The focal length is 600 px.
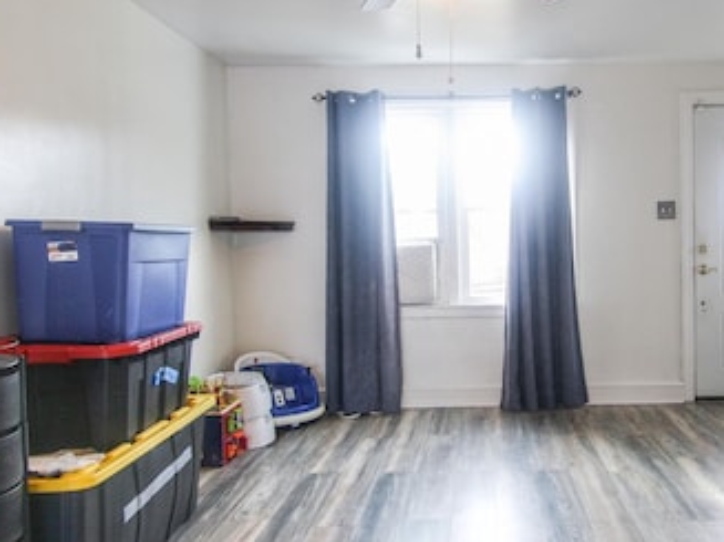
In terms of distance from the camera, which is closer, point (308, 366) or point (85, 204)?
point (85, 204)

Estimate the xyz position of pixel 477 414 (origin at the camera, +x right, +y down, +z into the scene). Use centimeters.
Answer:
(82, 101, 420)

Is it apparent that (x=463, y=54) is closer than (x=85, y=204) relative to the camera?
No

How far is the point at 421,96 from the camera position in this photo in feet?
14.1

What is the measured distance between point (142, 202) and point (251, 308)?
1.42 m

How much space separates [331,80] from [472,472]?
2829 mm

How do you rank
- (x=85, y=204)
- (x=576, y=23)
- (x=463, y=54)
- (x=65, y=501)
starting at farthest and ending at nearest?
(x=463, y=54) > (x=576, y=23) > (x=85, y=204) > (x=65, y=501)

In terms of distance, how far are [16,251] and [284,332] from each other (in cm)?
244

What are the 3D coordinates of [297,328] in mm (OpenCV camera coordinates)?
(-460, 420, 4448)

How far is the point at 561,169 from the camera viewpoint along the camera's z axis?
4.14 m

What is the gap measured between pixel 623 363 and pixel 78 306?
12.0 ft

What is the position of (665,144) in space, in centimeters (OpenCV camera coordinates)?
(222, -92, 421)

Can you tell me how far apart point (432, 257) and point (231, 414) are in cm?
178

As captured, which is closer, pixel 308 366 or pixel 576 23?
pixel 576 23

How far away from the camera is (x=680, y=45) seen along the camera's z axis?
3.75m

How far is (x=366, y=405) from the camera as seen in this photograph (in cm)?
427

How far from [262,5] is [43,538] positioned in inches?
101

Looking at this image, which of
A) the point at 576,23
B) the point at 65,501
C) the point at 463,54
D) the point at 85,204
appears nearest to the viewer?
the point at 65,501

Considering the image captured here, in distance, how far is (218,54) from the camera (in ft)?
13.4

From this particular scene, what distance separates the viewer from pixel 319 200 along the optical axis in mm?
4391

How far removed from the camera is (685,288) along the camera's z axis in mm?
4209

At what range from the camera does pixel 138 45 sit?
321cm

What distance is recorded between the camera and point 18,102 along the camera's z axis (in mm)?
2336
